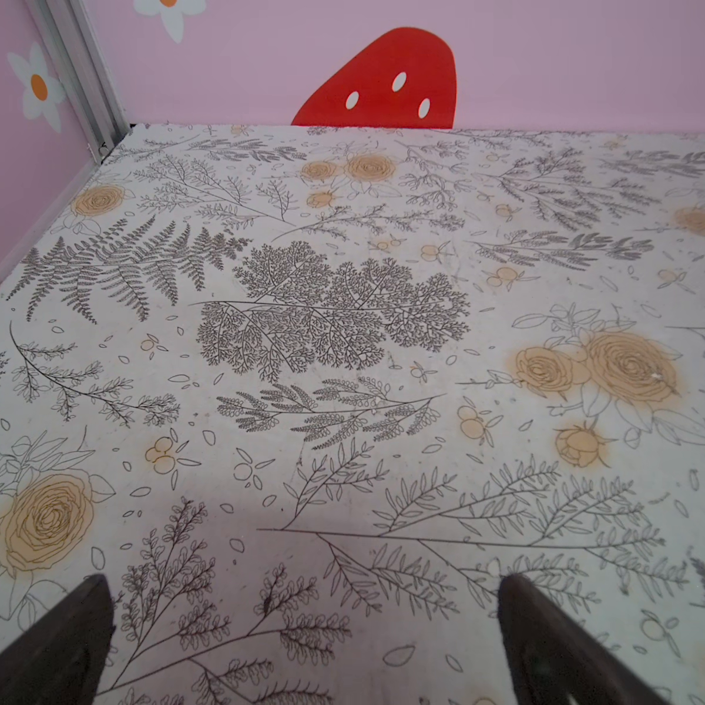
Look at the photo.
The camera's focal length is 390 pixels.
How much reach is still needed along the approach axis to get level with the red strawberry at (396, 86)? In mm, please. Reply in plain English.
Still 356 mm.
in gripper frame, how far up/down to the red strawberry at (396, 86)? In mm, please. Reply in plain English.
Go 139 mm up.
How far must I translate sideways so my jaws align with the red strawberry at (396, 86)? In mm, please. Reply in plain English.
Around 83 mm right.
